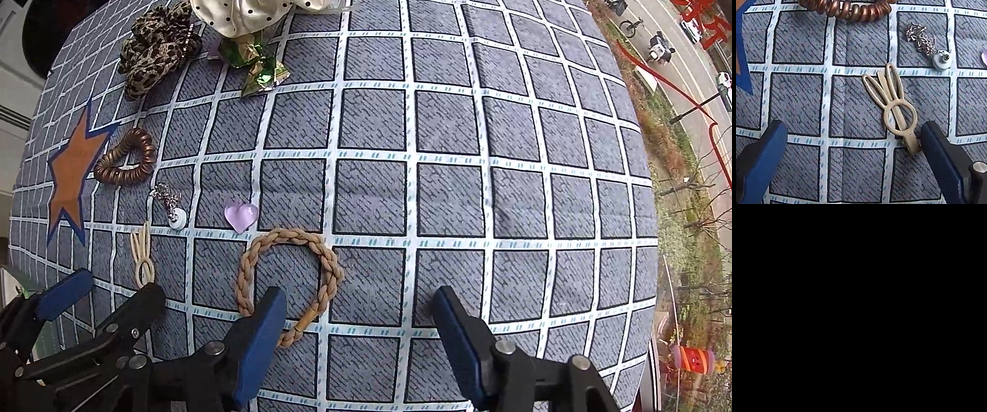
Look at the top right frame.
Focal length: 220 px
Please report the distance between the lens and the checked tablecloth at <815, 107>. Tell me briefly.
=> The checked tablecloth at <815, 107> has a depth from the camera of 12.8 cm.
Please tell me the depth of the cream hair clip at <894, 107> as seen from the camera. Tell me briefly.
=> The depth of the cream hair clip at <894, 107> is 12.6 cm.
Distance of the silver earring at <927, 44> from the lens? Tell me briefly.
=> Measured from the camera, the silver earring at <927, 44> is 12.7 cm away.
